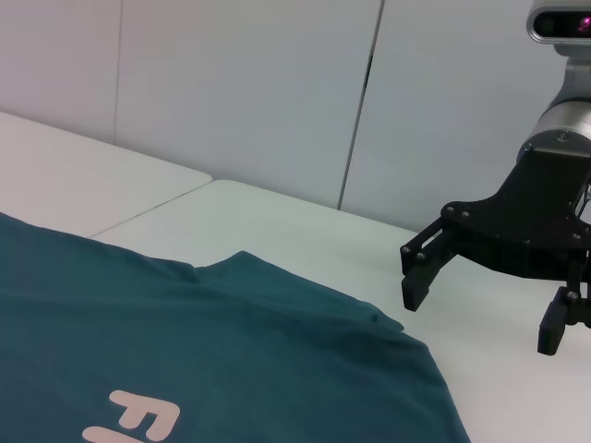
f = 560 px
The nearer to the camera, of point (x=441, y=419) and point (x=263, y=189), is point (x=441, y=419).
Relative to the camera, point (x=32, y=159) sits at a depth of 77 cm.
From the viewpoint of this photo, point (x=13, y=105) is 96 cm away.
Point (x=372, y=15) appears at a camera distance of 75 cm.
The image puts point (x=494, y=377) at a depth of 47 cm.
